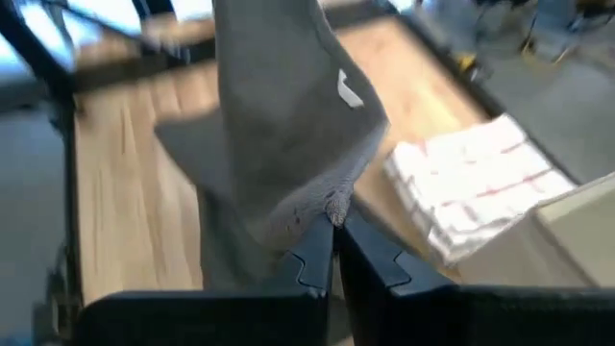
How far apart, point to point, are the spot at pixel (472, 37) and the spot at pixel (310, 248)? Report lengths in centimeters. about 239.1 centimeters
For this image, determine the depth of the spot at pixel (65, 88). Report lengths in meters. about 0.582 meters
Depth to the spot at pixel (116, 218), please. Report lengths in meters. about 0.481 meters
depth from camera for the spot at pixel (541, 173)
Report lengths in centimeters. about 48.5 centimeters
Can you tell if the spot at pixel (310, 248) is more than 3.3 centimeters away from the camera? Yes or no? yes
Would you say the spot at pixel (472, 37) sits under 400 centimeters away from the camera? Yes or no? yes
